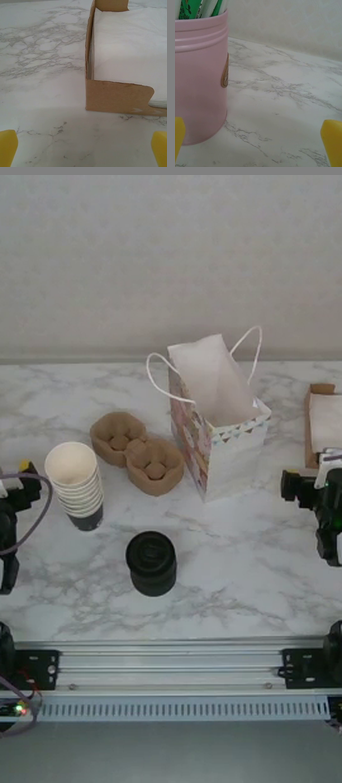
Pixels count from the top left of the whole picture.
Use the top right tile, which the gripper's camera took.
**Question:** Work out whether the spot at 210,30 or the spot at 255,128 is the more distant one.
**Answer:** The spot at 255,128.

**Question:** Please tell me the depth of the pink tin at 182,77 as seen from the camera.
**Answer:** 11.3 cm.

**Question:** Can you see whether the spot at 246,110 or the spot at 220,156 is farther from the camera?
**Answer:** The spot at 246,110.

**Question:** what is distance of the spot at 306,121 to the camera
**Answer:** 23.7 cm.

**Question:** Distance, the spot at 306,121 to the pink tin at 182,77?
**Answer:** 20.5 cm.

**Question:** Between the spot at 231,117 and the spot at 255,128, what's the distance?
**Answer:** 4.3 cm.

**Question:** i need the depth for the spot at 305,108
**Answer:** 26.0 cm.

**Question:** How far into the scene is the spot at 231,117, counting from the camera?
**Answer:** 22.1 cm.

